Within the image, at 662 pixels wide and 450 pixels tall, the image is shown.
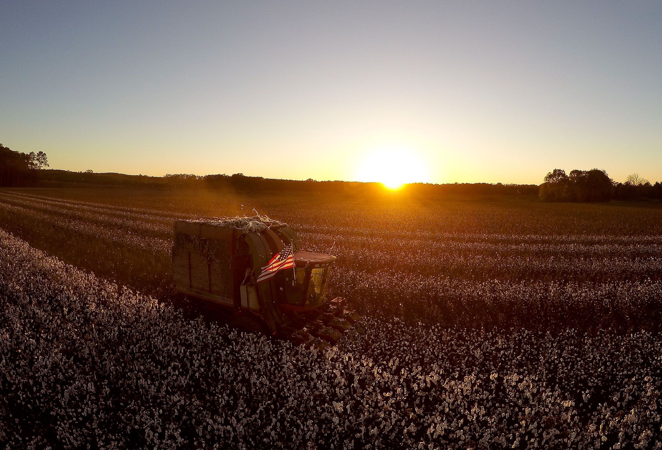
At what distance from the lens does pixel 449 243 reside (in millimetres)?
20562

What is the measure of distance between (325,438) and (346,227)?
72.2 ft

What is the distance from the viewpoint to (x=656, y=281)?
12789mm

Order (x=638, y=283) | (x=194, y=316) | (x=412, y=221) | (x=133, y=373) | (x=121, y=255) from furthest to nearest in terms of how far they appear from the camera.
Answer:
1. (x=412, y=221)
2. (x=121, y=255)
3. (x=638, y=283)
4. (x=194, y=316)
5. (x=133, y=373)

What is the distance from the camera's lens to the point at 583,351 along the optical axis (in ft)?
25.0

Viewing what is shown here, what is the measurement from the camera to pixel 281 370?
652cm

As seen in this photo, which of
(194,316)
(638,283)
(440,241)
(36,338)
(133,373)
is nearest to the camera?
(133,373)

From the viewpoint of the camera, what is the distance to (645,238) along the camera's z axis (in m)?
24.2

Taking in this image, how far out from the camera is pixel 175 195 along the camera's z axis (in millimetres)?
69312

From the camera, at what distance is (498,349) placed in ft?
25.2

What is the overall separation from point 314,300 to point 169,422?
3.91 m

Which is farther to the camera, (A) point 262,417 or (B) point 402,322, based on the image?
(B) point 402,322

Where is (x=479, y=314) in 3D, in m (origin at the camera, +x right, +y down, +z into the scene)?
(3.82, 2.31, 9.59)

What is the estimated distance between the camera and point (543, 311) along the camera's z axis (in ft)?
32.2

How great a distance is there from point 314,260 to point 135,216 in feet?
89.6

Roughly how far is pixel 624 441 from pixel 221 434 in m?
5.53

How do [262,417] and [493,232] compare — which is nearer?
[262,417]

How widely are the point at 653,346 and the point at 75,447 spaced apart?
34.5 ft

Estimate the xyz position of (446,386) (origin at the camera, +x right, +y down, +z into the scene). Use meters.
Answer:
(1.87, 2.62, 6.04)

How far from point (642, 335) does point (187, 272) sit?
1058cm

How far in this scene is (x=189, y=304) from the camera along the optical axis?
9797mm

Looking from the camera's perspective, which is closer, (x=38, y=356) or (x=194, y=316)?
(x=38, y=356)

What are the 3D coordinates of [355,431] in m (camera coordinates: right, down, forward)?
(0.35, 2.94, 5.32)
